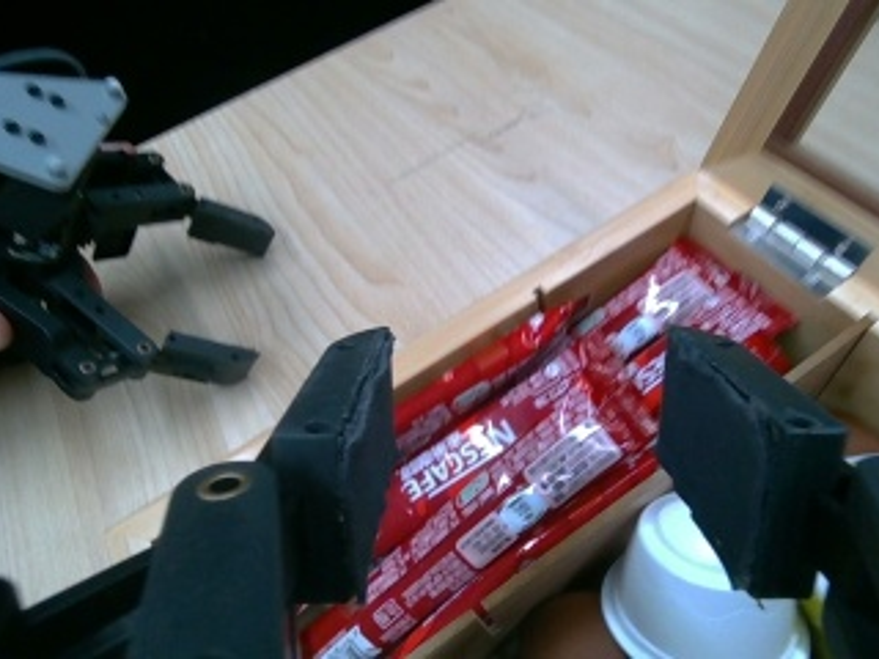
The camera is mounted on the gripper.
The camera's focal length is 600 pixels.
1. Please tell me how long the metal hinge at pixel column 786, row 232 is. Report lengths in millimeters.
about 37 mm
